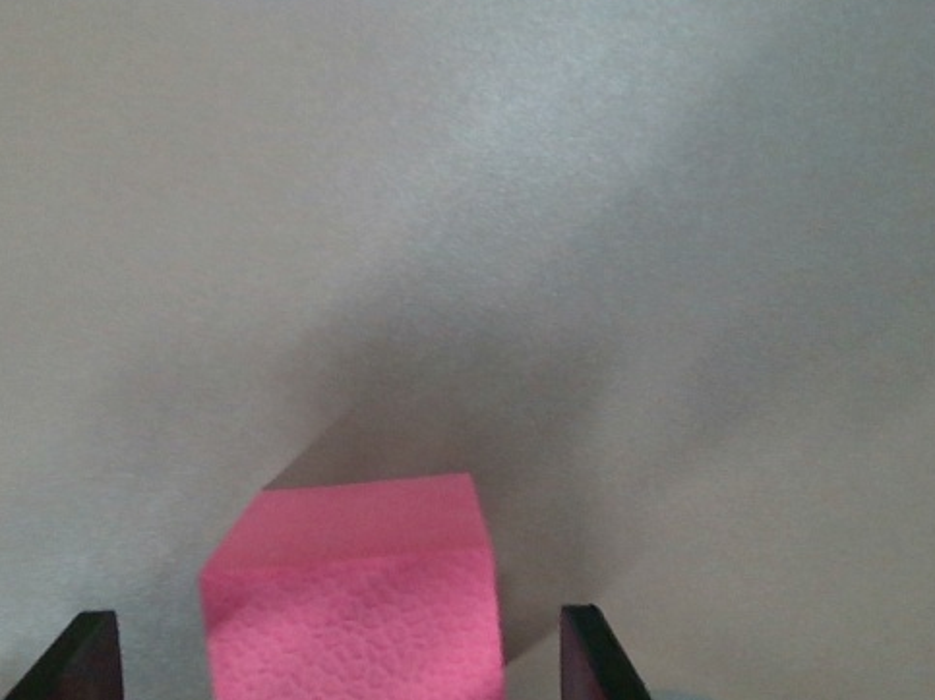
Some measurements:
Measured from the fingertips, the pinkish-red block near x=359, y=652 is 1.6 centimetres away.
